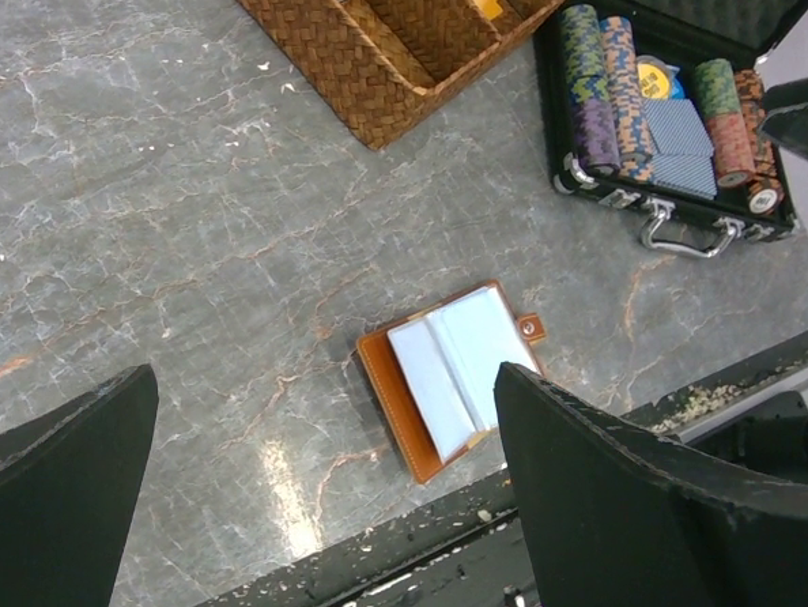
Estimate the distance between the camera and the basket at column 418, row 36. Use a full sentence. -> The basket at column 418, row 36 appears at a camera distance of 19.7 inches.
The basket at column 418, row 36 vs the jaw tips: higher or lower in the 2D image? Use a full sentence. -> In the 2D image, the basket at column 418, row 36 appears higher than the jaw tips.
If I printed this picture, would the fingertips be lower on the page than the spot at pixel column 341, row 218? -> Yes.
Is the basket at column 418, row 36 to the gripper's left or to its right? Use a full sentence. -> In this image, the basket at column 418, row 36 sits on the gripper's right.
